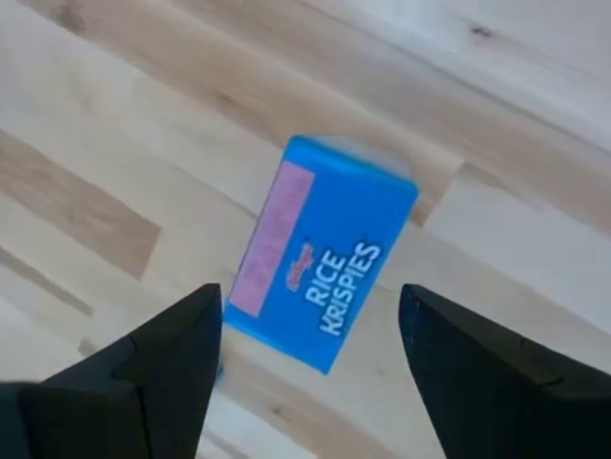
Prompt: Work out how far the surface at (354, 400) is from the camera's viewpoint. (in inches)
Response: Approximately 10.8 inches.

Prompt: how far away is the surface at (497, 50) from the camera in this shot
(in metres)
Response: Depth: 0.216 metres.

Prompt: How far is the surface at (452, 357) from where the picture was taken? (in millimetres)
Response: It's roughly 81 millimetres from the lens.

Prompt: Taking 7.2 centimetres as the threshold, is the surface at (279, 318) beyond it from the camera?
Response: Yep

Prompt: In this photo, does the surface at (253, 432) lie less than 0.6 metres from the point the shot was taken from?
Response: Yep

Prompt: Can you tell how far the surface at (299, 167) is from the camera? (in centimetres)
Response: 12.7 centimetres from the camera.

